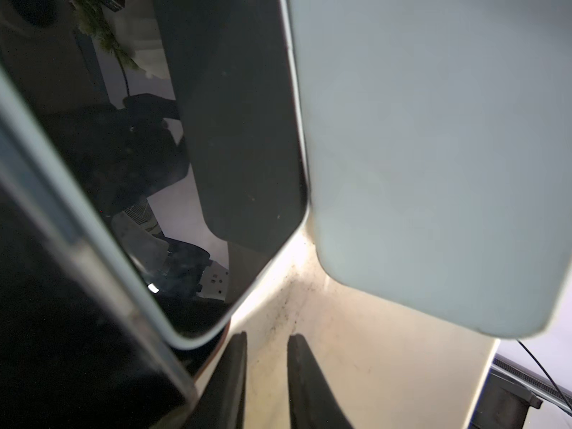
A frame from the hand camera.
Depth estimate for pixel column 310, row 186, please.
a. 4 inches b. 3 inches c. 6 inches
a

Depth estimate for pixel column 335, row 68, please.
a. 3 inches b. 13 inches c. 1 inch d. 6 inches
a

Depth estimate for pixel column 250, row 343, please.
a. 13 inches b. 5 inches c. 8 inches d. 3 inches
b

